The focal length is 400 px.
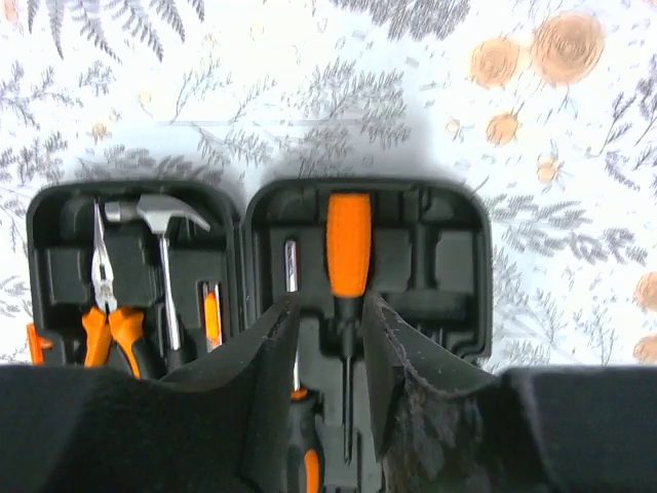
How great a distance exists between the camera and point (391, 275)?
0.246m

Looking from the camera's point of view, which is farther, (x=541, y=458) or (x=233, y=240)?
(x=233, y=240)

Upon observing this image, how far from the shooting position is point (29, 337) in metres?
0.298

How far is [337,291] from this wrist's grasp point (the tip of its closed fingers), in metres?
0.099

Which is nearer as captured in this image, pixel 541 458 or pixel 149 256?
pixel 541 458

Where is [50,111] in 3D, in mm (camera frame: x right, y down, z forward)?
(-198, -98, 279)

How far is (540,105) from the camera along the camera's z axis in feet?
0.785

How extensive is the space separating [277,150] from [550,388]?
25.0cm

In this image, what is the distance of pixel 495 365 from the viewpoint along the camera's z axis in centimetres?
27.4

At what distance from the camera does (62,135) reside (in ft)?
0.922

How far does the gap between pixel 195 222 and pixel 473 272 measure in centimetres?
17.3

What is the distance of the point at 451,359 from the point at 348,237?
6.14 inches

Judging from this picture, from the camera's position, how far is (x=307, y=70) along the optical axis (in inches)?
9.93

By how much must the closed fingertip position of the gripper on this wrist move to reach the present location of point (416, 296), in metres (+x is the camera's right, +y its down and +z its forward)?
(0.053, 0.010, 0.102)

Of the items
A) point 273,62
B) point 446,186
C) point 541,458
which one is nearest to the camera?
point 541,458

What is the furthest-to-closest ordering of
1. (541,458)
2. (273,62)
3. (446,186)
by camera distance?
(273,62), (446,186), (541,458)

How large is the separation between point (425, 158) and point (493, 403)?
23.5 centimetres

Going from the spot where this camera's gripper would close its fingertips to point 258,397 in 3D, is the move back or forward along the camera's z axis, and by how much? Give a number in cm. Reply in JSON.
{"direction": "back", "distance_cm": 8.3}

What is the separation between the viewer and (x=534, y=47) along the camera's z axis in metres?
0.234

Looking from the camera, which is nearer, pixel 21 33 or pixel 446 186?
pixel 446 186

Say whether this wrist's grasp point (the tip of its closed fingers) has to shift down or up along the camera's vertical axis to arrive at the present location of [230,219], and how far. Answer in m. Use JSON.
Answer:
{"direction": "up", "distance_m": 0.038}

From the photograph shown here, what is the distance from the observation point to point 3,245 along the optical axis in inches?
11.97

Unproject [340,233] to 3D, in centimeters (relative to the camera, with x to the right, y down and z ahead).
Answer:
(0.5, -1.0, 23.8)

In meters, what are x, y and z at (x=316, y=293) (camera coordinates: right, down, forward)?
(-0.010, 0.027, 0.261)

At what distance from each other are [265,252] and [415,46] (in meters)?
0.155

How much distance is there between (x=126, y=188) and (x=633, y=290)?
327 mm

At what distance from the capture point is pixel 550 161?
245 mm
